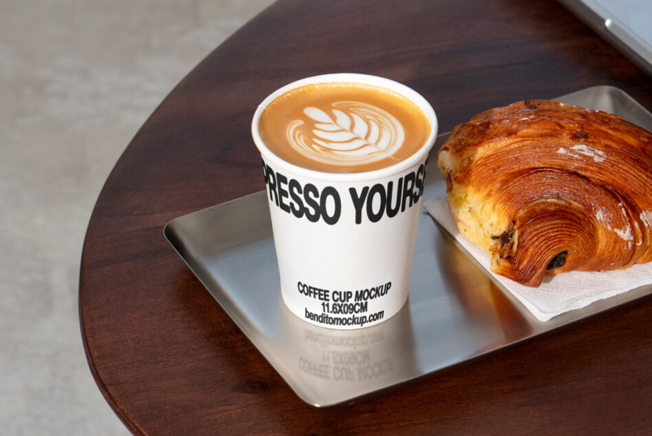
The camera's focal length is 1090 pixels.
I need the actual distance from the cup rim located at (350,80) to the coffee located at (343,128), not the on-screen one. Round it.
4 cm
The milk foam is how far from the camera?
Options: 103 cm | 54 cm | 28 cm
54 cm
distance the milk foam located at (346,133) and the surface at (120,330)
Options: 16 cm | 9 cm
16 cm
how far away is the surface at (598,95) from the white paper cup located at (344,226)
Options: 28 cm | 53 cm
28 cm
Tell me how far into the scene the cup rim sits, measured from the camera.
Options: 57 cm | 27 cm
57 cm
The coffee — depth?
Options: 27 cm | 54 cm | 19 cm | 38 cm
54 cm
